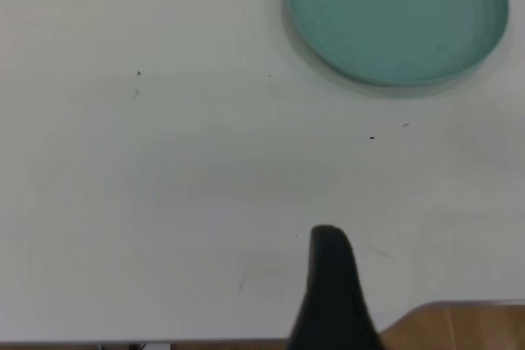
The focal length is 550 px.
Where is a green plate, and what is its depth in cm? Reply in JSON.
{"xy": [399, 1], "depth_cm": 52.1}
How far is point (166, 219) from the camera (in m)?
0.437
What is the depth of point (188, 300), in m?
0.411
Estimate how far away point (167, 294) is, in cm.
41.3
